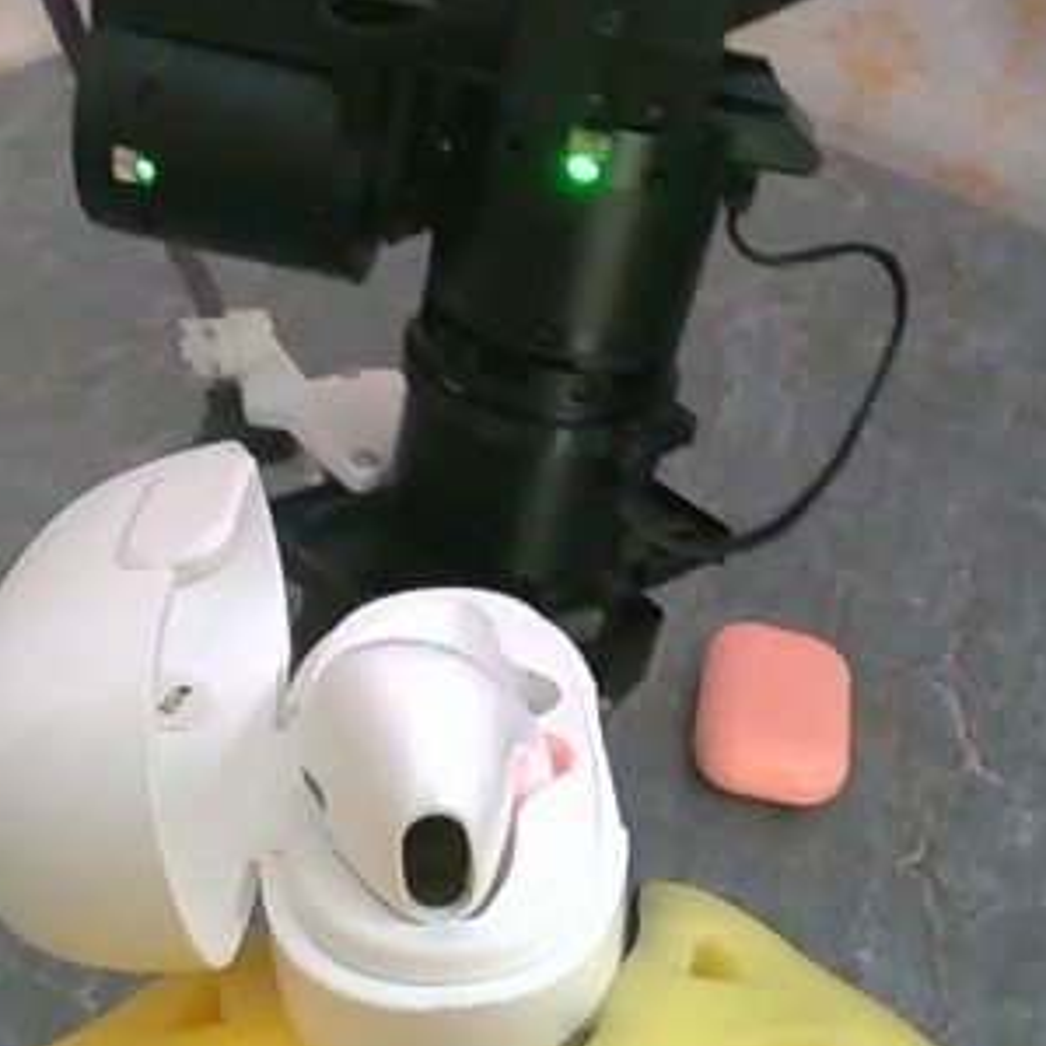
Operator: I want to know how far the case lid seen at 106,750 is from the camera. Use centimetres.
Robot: 6.7 centimetres.
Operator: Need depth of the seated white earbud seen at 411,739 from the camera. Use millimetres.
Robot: 70 millimetres.
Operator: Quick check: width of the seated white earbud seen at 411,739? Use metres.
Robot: 0.013 metres.
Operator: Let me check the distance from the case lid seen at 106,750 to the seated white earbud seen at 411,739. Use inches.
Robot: 0.6 inches.
